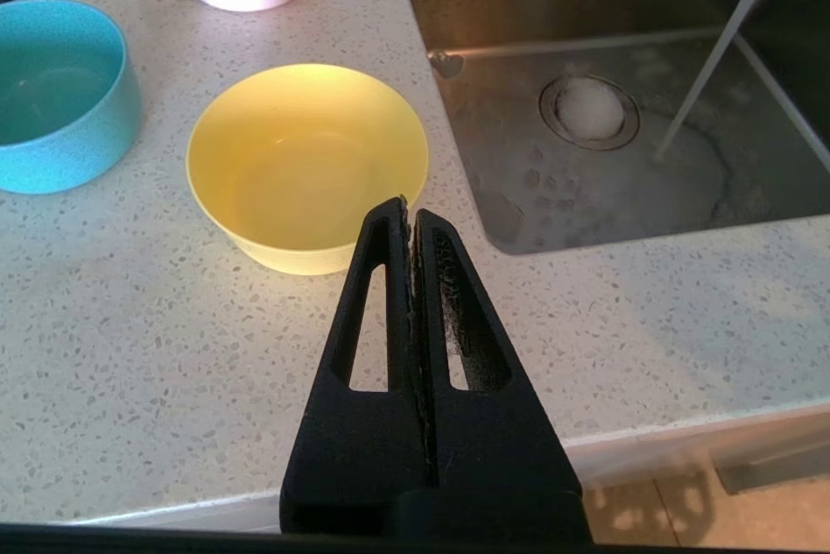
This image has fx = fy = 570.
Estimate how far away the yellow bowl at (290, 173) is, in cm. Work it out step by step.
Actual size ≈ 12.0 cm
Opposite edges: (227, 235), (384, 83)
Size in pixels = √((384 − 227)² + (235 − 83)²) = 219 px
Depth = focal length × actual size / size in pixels = 570 × 12.0 / 219 = 31.2 cm
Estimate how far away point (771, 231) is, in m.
0.317
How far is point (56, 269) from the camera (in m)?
0.301
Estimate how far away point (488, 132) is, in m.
0.610
